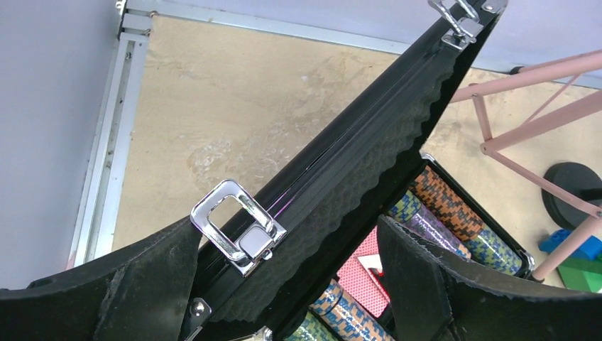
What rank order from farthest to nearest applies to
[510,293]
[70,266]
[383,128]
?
[70,266] → [383,128] → [510,293]

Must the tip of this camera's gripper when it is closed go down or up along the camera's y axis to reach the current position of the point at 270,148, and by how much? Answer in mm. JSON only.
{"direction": "up", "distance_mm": 56}

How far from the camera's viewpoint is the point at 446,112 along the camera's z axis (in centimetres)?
46.1

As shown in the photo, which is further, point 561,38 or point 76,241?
point 561,38

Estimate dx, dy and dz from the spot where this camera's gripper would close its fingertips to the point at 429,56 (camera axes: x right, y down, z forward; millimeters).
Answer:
(79, -91, 26)

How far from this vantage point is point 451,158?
445mm

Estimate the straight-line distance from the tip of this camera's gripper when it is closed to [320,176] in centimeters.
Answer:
2.7

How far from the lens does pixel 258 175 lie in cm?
38.3

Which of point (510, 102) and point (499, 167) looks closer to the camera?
point (499, 167)

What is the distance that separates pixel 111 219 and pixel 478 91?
0.424 m

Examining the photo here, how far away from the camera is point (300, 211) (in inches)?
5.77

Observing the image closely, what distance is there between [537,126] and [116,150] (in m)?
0.504

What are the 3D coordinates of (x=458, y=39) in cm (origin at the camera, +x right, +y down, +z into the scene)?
(8.9, -7.8, 17.7)

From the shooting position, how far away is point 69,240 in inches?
13.75

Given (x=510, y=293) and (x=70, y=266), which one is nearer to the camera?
(x=510, y=293)

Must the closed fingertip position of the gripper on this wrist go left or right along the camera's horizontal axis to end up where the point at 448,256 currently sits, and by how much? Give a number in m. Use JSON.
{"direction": "right", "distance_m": 0.052}

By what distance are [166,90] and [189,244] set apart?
0.316 metres

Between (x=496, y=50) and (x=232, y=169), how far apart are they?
0.476 metres

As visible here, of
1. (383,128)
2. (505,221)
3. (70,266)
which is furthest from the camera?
(505,221)

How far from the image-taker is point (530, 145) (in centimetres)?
48.0

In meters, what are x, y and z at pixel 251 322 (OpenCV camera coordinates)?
(-0.052, 0.144, 0.294)

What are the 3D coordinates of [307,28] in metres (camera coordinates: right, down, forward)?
(0.003, -0.214, 0.448)

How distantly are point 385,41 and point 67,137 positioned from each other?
17.47 inches

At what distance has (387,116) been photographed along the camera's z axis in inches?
6.48

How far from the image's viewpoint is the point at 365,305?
13.67 inches

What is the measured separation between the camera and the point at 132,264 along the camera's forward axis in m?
0.086

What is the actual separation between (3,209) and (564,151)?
2.361 feet
